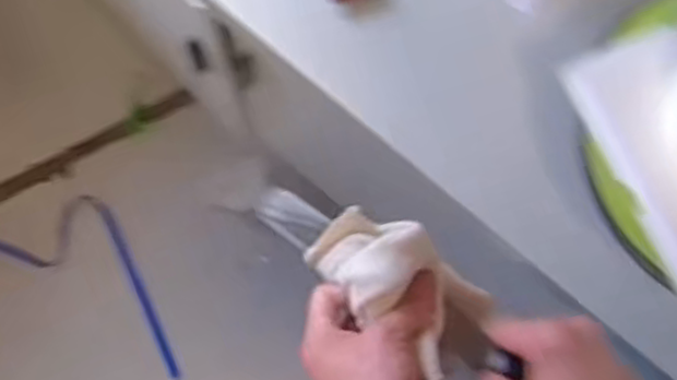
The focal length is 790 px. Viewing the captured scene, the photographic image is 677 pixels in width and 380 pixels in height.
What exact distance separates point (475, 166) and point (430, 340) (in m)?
0.306

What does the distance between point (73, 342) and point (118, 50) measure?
630 millimetres

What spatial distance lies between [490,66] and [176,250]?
0.908 meters

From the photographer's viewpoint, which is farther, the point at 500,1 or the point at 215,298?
the point at 215,298

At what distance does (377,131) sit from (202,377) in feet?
2.827

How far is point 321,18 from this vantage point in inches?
31.71

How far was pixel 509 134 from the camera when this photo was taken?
81.9 centimetres

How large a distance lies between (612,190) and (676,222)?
0.171 feet

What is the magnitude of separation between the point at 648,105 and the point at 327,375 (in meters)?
0.348

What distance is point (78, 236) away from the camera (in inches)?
61.75

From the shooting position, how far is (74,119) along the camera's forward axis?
5.841 ft

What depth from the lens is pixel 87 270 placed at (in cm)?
155.1

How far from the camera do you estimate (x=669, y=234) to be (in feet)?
2.119

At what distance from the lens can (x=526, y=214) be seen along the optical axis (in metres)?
0.810

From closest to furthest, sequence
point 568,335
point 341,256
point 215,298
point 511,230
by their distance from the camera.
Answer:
point 568,335 → point 341,256 → point 511,230 → point 215,298

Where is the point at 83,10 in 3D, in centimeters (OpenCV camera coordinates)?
(-56.2, -39.5, 167.7)

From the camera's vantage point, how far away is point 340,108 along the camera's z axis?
32.14 inches

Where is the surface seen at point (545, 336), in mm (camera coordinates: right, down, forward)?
(127, 88, 513)

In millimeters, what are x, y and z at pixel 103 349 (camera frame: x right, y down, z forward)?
(-451, 301, 1537)

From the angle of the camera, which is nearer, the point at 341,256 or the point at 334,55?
the point at 341,256

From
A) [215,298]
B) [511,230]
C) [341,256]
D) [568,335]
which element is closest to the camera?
[568,335]

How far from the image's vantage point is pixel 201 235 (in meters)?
1.550

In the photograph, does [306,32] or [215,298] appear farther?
[215,298]
